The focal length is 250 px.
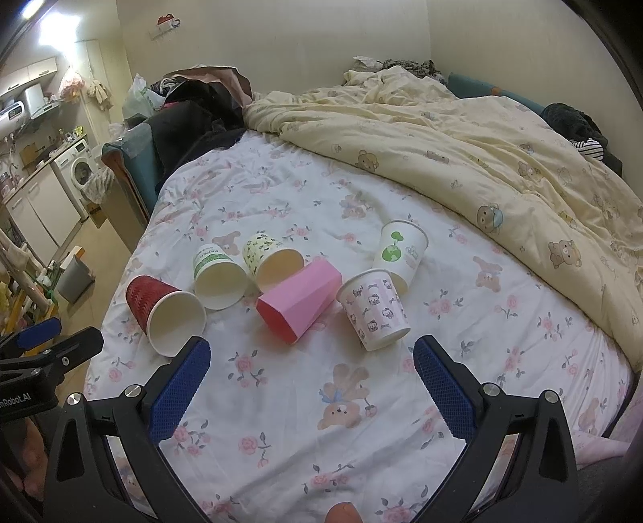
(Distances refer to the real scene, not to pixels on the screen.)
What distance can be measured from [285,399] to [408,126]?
66.1 cm

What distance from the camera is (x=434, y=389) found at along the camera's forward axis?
85mm

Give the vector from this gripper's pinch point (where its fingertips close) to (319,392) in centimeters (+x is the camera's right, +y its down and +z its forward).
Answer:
(0.7, 9.5, 10.9)

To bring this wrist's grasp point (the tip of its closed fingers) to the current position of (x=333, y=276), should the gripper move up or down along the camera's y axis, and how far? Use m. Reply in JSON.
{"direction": "up", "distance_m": 0.026}

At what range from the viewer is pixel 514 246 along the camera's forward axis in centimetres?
29.9

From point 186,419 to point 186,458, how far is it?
49 millimetres

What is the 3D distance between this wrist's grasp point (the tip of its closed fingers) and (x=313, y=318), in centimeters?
14.4

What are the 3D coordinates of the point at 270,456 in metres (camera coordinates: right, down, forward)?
(-0.041, 0.187, 0.191)

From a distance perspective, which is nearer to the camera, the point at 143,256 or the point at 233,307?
the point at 233,307

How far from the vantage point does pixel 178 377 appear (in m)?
0.079

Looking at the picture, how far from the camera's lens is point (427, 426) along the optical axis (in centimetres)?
18.9

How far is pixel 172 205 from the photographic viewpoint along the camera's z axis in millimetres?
520

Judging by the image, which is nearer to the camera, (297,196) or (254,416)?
(254,416)

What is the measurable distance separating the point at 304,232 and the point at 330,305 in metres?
0.159

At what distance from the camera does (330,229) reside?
0.422 m

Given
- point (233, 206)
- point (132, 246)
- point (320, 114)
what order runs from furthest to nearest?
point (132, 246)
point (320, 114)
point (233, 206)

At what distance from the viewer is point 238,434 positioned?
210mm

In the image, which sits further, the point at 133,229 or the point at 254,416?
the point at 133,229

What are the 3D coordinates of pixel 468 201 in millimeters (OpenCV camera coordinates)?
(268, -113, 351)

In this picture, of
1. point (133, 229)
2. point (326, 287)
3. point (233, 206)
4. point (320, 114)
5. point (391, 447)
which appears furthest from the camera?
point (133, 229)

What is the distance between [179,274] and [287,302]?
9.23 inches

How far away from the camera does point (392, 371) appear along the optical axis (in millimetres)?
245

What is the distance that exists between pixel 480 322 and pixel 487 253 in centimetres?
13.1

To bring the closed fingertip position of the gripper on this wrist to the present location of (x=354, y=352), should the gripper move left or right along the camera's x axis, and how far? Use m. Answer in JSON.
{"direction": "right", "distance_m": 0.047}

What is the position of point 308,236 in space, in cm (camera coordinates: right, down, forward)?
(-0.5, -5.2, 41.3)

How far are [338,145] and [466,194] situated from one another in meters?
0.326

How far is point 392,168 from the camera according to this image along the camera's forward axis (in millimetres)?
458
